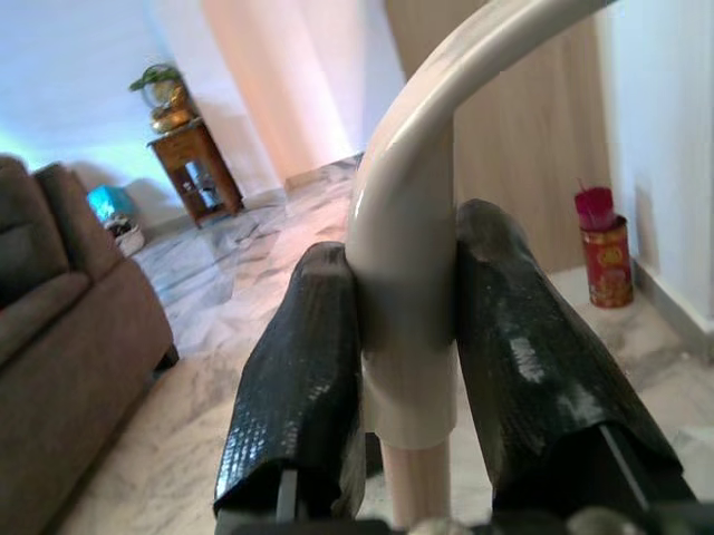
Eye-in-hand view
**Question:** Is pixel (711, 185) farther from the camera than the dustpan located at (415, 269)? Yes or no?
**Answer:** Yes.

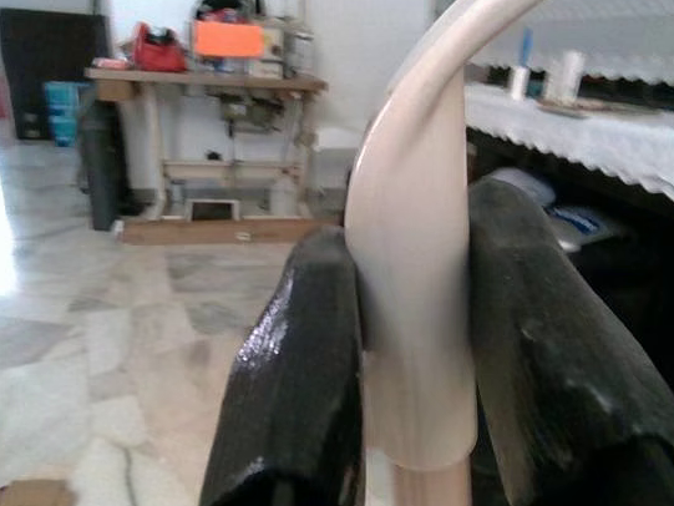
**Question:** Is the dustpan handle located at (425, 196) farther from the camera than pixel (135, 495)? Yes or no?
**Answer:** No.

